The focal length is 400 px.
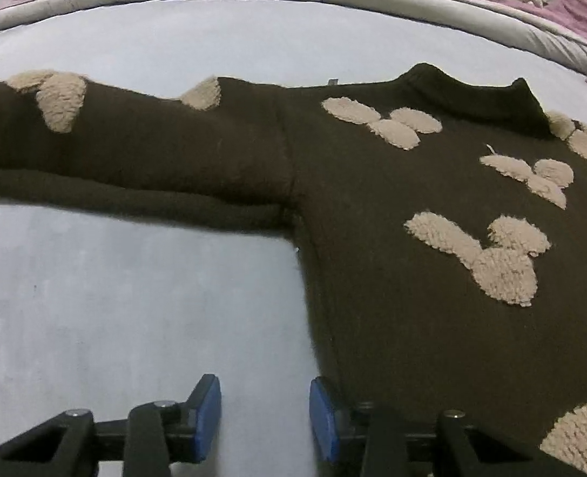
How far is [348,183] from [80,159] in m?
0.172

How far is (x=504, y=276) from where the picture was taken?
19.3 centimetres

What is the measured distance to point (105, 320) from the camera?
0.171 metres

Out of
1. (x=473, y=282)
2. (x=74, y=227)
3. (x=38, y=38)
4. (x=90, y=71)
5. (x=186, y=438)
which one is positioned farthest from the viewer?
(x=38, y=38)

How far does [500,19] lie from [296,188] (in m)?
0.914

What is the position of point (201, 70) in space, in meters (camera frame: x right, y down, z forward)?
(-0.101, -0.194, 0.423)

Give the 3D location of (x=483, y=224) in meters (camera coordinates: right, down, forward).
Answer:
(0.116, -0.011, 0.226)

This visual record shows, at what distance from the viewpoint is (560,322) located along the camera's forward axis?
17.2 centimetres

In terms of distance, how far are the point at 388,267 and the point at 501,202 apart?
0.121 m

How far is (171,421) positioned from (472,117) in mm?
366

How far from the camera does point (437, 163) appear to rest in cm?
27.5

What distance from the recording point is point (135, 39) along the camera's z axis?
0.547m

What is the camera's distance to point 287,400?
0.151 meters

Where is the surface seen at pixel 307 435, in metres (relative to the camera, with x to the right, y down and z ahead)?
(0.006, 0.075, 0.141)

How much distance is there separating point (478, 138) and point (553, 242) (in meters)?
0.135

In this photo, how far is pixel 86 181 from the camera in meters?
0.237

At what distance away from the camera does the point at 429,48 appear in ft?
1.962

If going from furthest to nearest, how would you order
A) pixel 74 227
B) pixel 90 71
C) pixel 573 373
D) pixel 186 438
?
pixel 90 71, pixel 74 227, pixel 573 373, pixel 186 438

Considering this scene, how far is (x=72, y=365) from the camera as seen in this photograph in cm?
15.1

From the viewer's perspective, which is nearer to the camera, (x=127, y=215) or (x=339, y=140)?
(x=127, y=215)

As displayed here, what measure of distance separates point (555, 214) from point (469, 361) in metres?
0.172

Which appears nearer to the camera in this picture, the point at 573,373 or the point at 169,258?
the point at 573,373

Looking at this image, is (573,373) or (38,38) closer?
(573,373)
